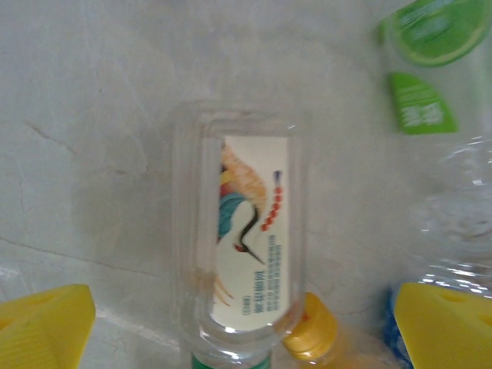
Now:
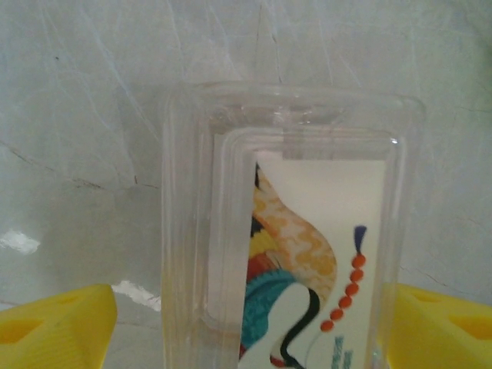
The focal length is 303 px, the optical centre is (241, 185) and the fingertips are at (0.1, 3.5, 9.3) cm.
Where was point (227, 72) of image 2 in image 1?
[206, 96]
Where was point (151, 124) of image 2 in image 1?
[158, 131]
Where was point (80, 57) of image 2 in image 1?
[114, 89]
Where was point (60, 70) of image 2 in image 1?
[102, 97]
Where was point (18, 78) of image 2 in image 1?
[75, 102]
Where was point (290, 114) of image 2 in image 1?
[241, 116]
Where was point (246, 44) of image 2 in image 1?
[218, 80]
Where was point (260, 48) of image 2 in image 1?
[228, 82]
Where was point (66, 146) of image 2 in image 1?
[103, 146]
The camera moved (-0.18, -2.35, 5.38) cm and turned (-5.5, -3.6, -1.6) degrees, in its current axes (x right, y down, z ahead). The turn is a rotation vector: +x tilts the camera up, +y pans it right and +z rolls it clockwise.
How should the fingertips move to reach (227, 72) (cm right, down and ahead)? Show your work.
Same point in image 1: (206, 96)
Lens distortion: small
With the camera's turn undone = (206, 96) rotated by (5.5, 3.6, 1.6) degrees = (227, 63)
Parallax in y = 63 − 72 = -9 px, too small to triangulate
Depth by eye ≈ 10.4 cm
Right of the camera = (x − centre x) × depth ÷ focal length = (227 − 241) × 10.4 ÷ 303 = -0.5 cm
Down from the camera = (y − centre y) × depth ÷ focal length = (72 − 185) × 10.4 ÷ 303 = -3.9 cm
Offset = (right, down, depth) − fingertips = (-0.5, -3.9, 10.4) − (0.1, 3.5, 9.3) = (-0.6, -7.4, 1.1) cm
Between the fingers? no
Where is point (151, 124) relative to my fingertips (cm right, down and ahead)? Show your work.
Same point in image 1: (158, 131)
Lens distortion: small
With the camera's turn undone = (158, 131) rotated by (5.5, 3.6, 1.6) degrees = (179, 99)
Parallax in x = 179 − 151 = 28 px
Pixels from centre = 179 − 241 = -62 px
Depth = (focal length × move right − pixels from centre × move ahead) ÷ parallax = (303 × (-0.18) − (-62) × 5.38) ÷ 28 = (-54.54 − (-333.56)) ÷ 28 = 279.02 ÷ 28 = 10.0 cm
Right of the camera = (x − centre x) × depth ÷ focal length = (151 − 241) × 10.0 ÷ 303 = -3.0 cm
Down from the camera = (y − centre y) × depth ÷ focal length = (124 − 185) × 10.0 ÷ 303 = -2.0 cm
Offset = (right, down, depth) − fingertips = (-3.0, -2.0, 10.0) − (0.1, 3.5, 9.3) = (-3.1, -5.5, 0.7) cm
Between the fingers? no
